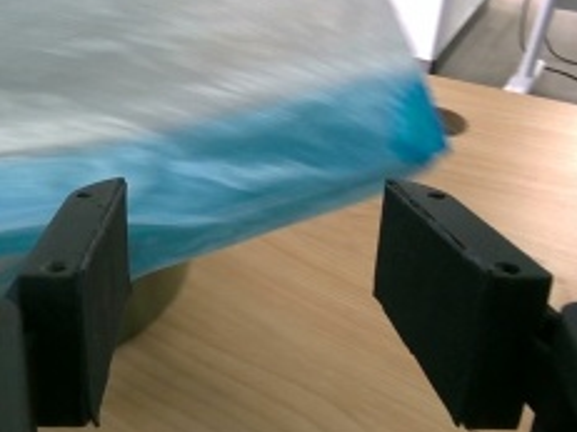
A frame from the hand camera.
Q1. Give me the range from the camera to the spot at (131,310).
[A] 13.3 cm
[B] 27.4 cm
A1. B

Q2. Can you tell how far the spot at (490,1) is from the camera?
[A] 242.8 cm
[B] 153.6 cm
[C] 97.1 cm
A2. A

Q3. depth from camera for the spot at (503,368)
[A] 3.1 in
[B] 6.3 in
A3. A

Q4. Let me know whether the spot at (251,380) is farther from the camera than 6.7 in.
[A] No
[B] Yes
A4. B

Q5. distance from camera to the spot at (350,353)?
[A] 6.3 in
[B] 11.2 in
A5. B

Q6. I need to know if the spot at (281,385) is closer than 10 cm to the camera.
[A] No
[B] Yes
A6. A

